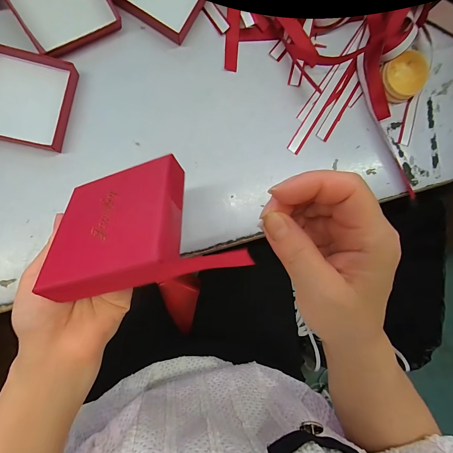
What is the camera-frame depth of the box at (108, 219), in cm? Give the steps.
Opposite edges: (46, 256), (179, 256)
True size across the view: about 8.9 cm
Size in the image = 179 - 46 = 133 px
Focal length: about 270 px
Distance = focal length * true size / size in the image = 270 * 8.9 / 133 = 18.1 cm
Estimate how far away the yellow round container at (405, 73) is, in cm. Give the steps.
Opposite edges: (384, 90), (428, 62)
True size across the view: about 6.5 cm
Size in the image = sqrt((428 - 384)^2 + (90 - 62)^2) = 52 px
Distance = focal length * true size / size in the image = 270 * 6.5 / 52 = 33.8 cm
